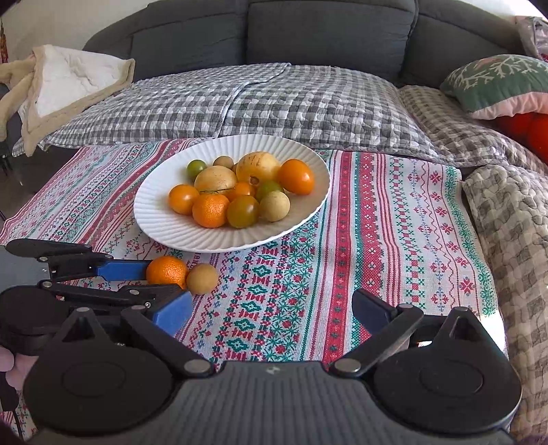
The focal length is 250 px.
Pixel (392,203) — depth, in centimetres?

Roughly 26.8 cm from the viewpoint.

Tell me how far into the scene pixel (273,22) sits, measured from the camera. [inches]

I'd estimate 25.9 in.

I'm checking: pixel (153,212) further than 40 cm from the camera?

No.

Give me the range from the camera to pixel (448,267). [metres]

Approximately 0.191 m.

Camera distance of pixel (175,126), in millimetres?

It's roughly 421 mm from the lens.

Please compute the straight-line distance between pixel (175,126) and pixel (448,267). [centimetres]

Around 47.1 cm.

